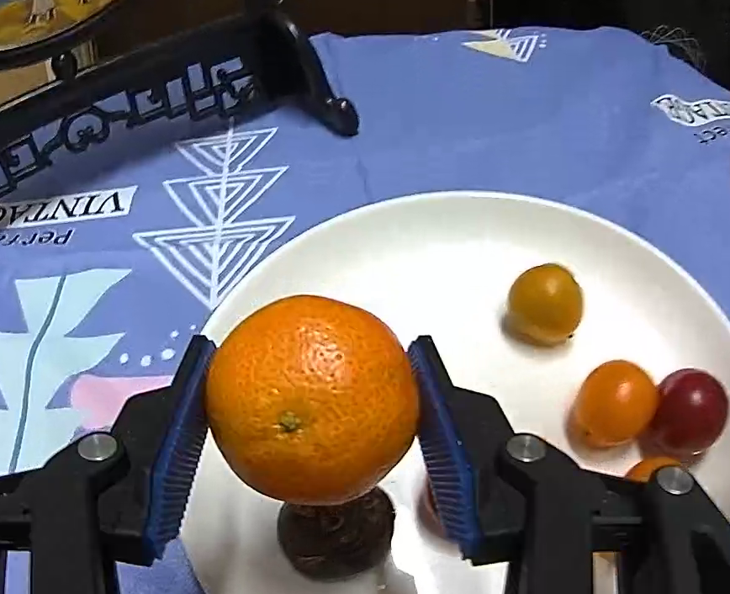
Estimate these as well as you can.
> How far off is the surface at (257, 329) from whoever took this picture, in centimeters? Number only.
10.3
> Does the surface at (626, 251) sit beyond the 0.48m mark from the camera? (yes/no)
No.
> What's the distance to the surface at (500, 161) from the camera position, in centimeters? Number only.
35.4
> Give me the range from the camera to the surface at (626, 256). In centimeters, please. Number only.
24.9
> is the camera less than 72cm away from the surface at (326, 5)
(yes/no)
No.
